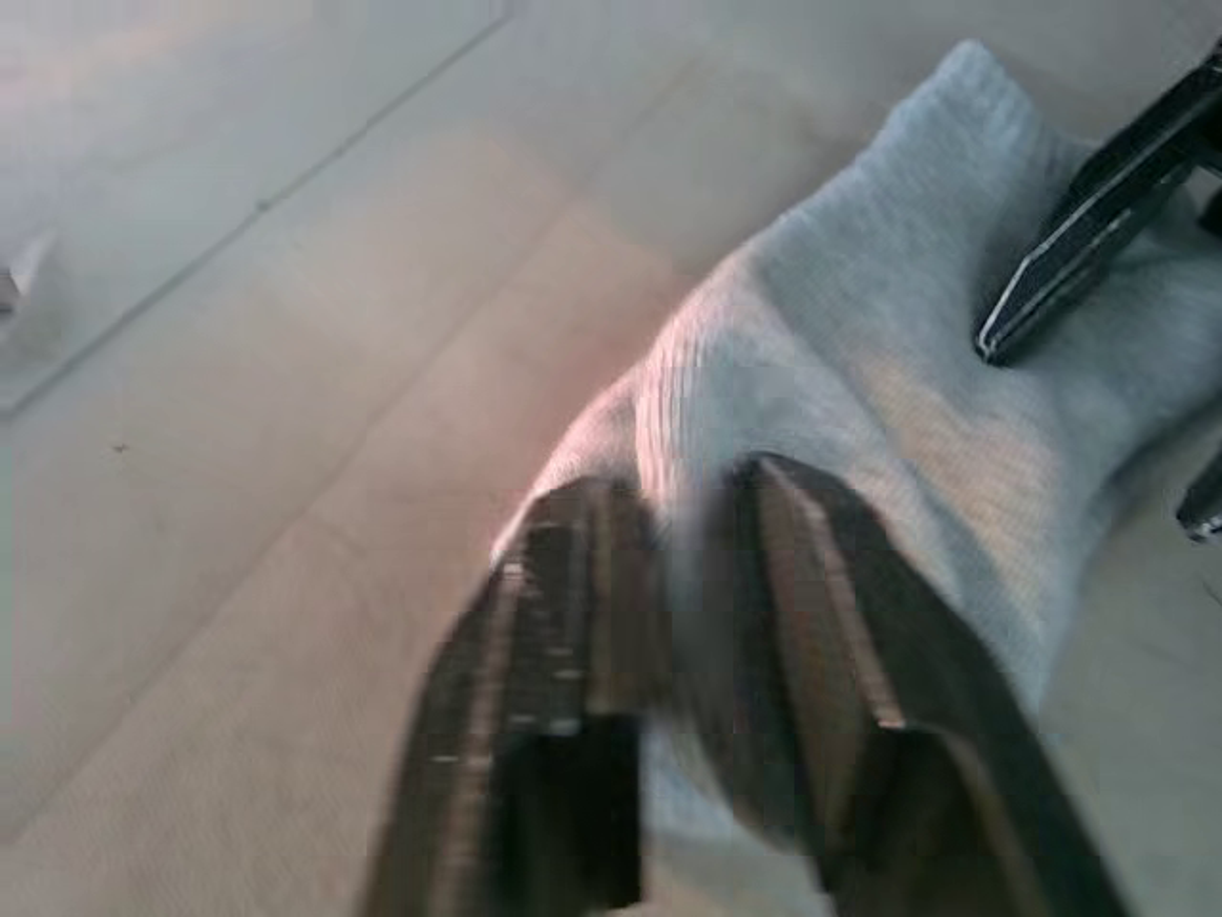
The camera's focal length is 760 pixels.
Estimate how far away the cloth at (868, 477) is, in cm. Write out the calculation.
Physical size ≈ 7.7 cm
Opposite edges: (682, 307), (1056, 649)
Apparent size = √((1056 - 682)² + (649 - 307)²) = 507 px
Depth = focal length · physical size / apparent size = 760 · 7.7 / 507 = 11.5 cm
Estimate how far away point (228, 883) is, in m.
0.084
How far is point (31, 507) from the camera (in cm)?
9.8
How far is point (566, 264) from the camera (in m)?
0.137
